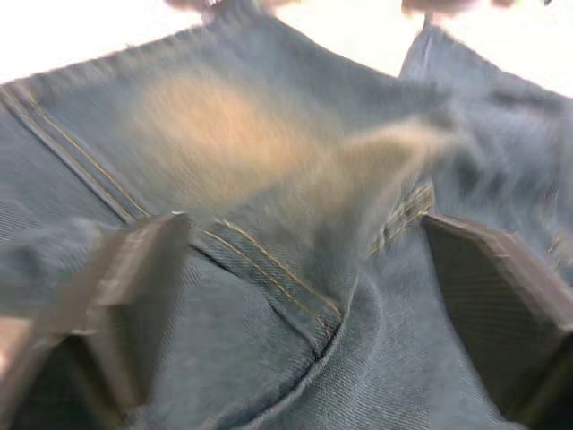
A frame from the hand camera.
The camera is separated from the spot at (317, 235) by sixteen centimetres.
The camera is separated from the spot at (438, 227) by nine centimetres.
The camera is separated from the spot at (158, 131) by twenty centimetres.
